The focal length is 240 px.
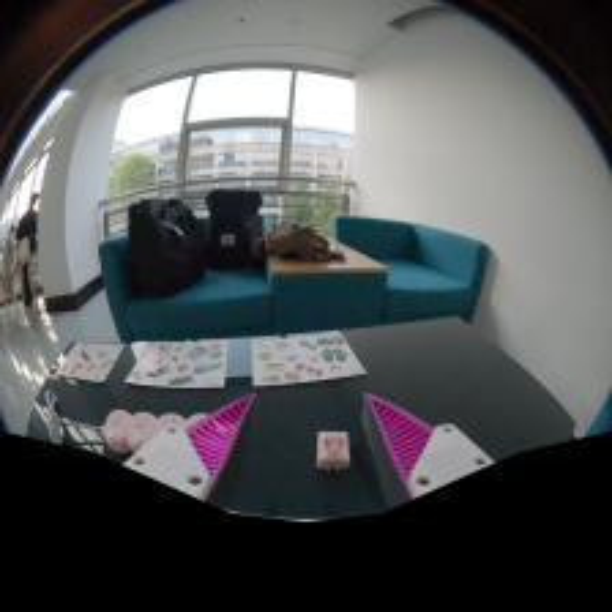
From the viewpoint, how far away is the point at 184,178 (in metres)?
2.356

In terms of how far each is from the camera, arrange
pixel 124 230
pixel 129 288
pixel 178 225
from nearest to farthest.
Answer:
pixel 129 288
pixel 178 225
pixel 124 230

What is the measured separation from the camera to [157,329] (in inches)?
30.73

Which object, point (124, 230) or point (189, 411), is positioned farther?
point (124, 230)

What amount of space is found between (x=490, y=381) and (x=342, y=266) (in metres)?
0.665

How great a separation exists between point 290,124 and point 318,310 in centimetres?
265.9

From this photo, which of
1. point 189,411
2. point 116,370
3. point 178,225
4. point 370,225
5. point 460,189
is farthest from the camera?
point 370,225

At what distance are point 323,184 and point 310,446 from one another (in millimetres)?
2882

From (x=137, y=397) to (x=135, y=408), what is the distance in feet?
0.093

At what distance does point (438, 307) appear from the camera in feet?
3.431

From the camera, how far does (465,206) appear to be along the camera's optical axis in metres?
1.102

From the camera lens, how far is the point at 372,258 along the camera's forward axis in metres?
1.570

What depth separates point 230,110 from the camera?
208.7 centimetres

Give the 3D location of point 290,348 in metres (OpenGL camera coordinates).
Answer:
(-0.033, -0.092, -0.506)

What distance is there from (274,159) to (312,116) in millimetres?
797

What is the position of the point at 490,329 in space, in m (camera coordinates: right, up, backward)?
(1.000, -0.131, -1.006)

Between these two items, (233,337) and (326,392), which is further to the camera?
(233,337)

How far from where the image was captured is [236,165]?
2.460 m

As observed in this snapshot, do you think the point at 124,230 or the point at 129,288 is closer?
the point at 129,288

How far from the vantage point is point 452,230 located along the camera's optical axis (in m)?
1.260

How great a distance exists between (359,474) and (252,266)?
109.5 cm

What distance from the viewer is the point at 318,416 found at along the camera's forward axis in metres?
0.339

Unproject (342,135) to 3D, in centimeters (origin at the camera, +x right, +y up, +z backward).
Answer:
(46.4, 217.6, -246.4)
